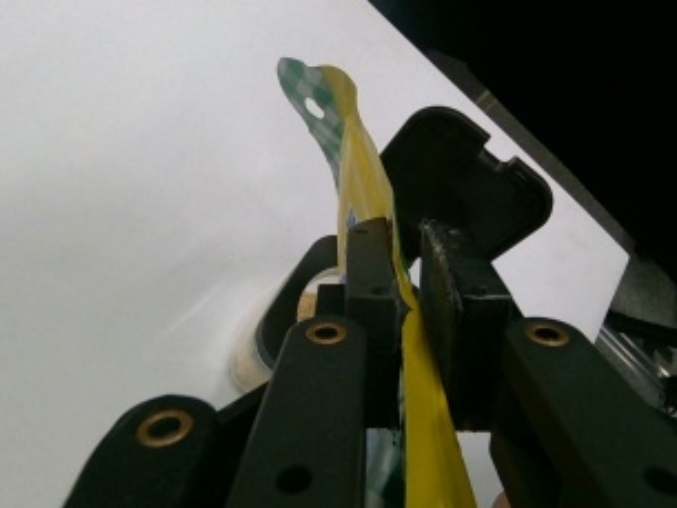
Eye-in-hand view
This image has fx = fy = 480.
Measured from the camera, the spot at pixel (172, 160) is 31.0 centimeters away.
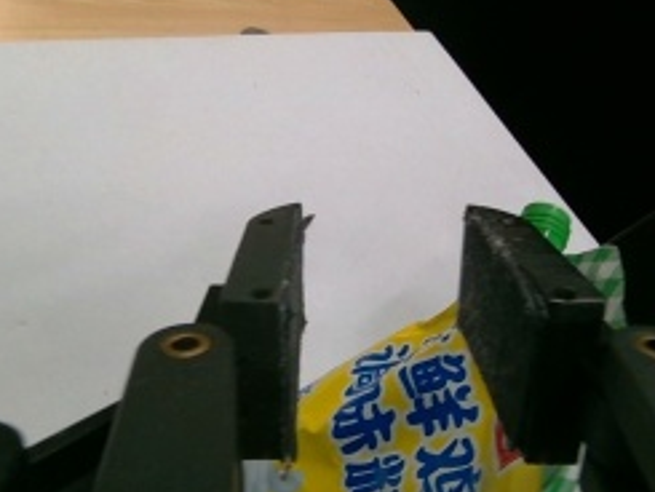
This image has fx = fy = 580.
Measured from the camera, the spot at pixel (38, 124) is 31.0 centimeters away.
